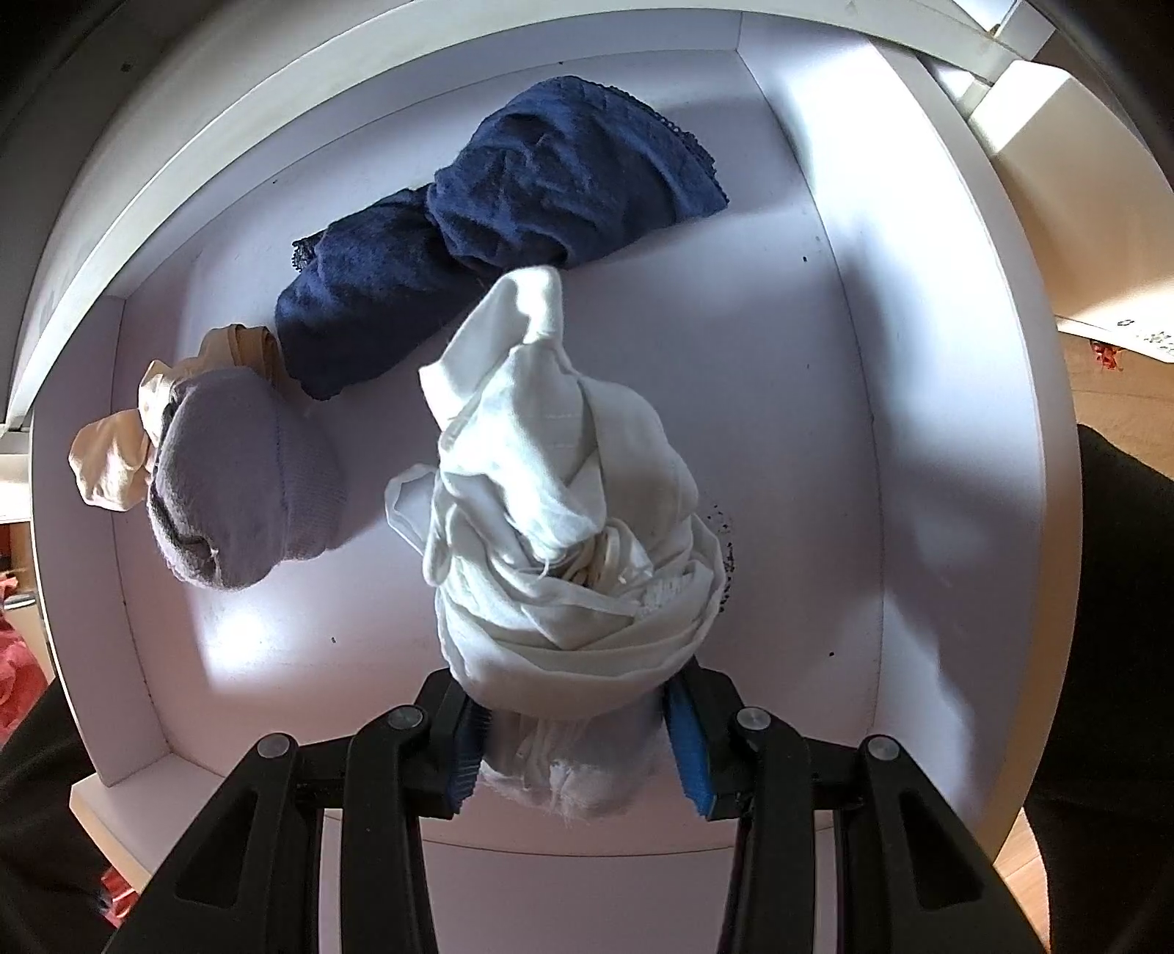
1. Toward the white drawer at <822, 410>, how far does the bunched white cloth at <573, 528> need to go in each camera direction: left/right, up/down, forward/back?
right by 96 millimetres; up by 41 millimetres; forward by 75 millimetres
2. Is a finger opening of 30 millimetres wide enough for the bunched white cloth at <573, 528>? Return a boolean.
false
